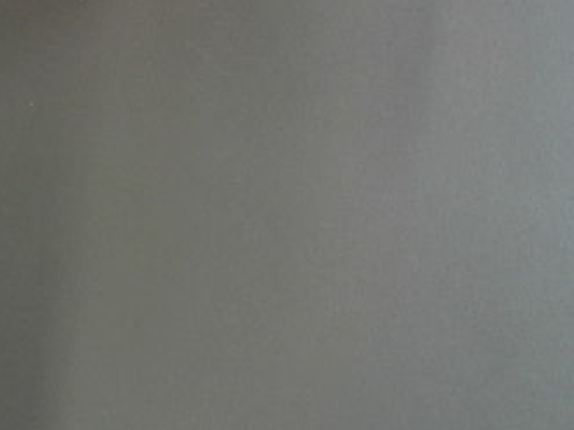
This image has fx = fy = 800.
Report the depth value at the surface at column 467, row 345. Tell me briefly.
From the viewpoint of this photo, the surface at column 467, row 345 is 387 mm away.

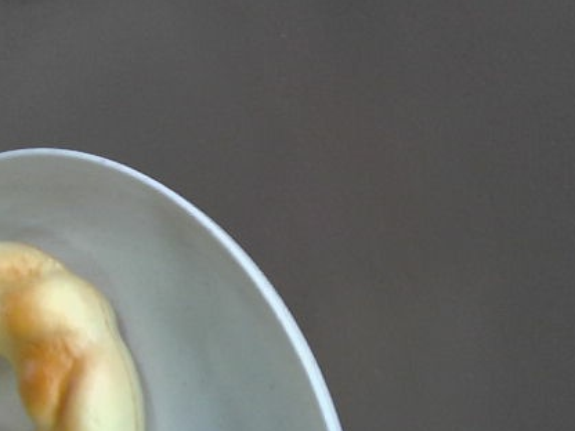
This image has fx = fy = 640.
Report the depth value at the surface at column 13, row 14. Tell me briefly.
From the viewpoint of this photo, the surface at column 13, row 14 is 386 mm away.

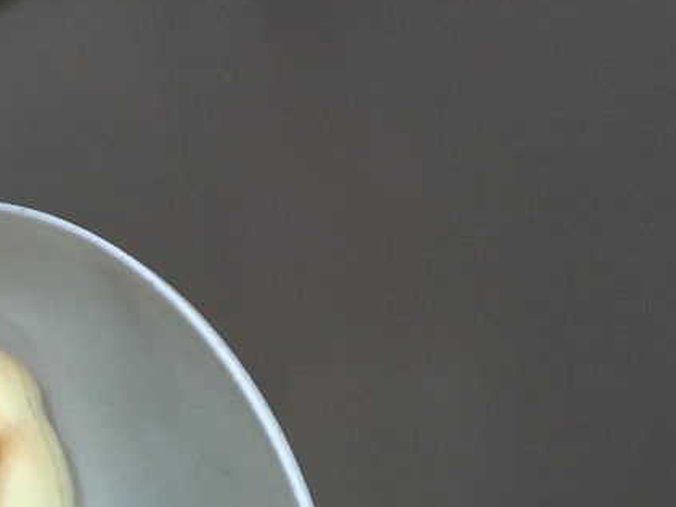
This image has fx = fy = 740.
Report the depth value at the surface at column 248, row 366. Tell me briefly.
From the viewpoint of this photo, the surface at column 248, row 366 is 309 mm away.

